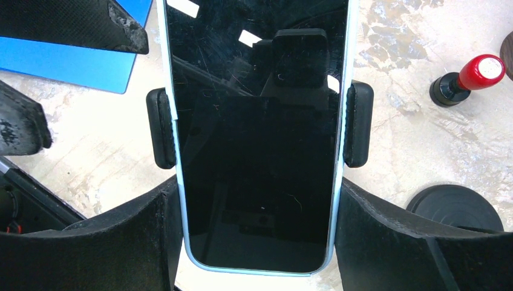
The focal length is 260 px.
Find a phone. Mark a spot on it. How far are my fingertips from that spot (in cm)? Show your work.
Where the fingertips would meet: pixel (258, 176), depth ≈ 15.0 cm
Phone: pixel (257, 54), depth ≈ 10.4 cm
Forward = object depth − fingertip depth = 10.4 − 15.0 = -4.6 cm
Right of the fingertips ≈ 0.0 cm
Down from the fingertips ≈ -5.3 cm
Distance = √(forward² + right² + down²) = √((-4.6)² + 0.0² + (-5.3)²) = 7.0 cm
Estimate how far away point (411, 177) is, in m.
0.333
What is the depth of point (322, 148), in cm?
11.2
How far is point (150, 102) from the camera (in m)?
0.111
